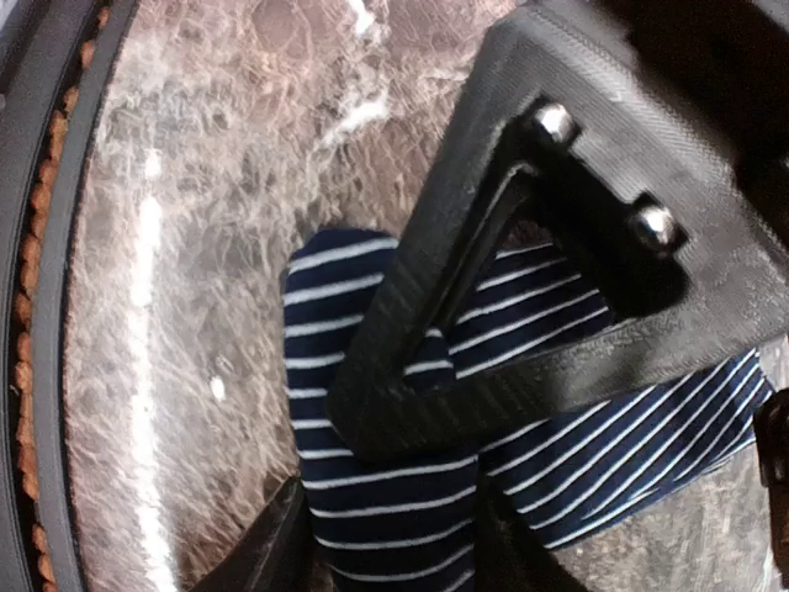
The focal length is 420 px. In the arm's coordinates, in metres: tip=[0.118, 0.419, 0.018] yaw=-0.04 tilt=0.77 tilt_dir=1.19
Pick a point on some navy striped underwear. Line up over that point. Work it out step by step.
Navy striped underwear: at (392, 524)
Spot straight below the gripper: (384, 510)
Error right in the picture ≈ -0.003 m
Error up in the picture ≈ 0.001 m
Picture right, in the arm's axes = (cos(yaw), sin(yaw)) = (cos(-0.04), sin(-0.04)) = (0.999, -0.040)
Picture up, in the arm's axes = (-sin(yaw), cos(yaw)) = (0.040, 0.999)
Move = error right × picture right + error up × picture up = -0.003 × (0.999, -0.040) + 0.001 × (0.040, 0.999) = (-0.003, 0.001) m
Target = tip + move = (0.118, 0.419) + (-0.003, 0.001) = (0.115, 0.420) m
Length of the move = √((-0.003)² + 0.001²) = 0.003 m
Lined up already (within 0.02 m)? 0.003 < 0.02, so yes
